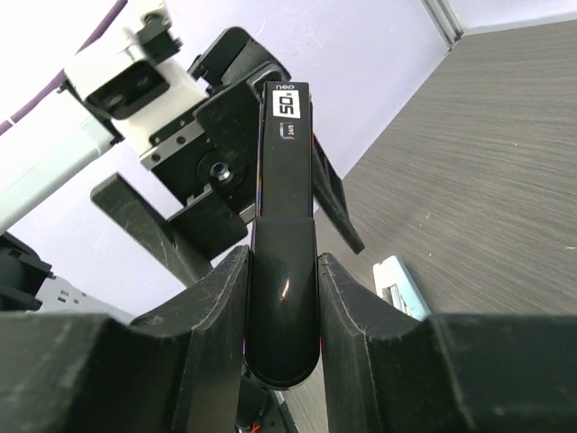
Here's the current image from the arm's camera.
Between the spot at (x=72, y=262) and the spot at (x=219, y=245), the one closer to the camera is the spot at (x=219, y=245).
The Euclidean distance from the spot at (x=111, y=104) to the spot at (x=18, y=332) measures 8 inches.
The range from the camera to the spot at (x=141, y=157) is 9 inches.
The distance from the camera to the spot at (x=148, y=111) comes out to 9 inches.
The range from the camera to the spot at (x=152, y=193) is 26 inches.
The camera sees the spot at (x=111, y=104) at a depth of 8 inches.
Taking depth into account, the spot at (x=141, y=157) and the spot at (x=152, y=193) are 18 inches apart.
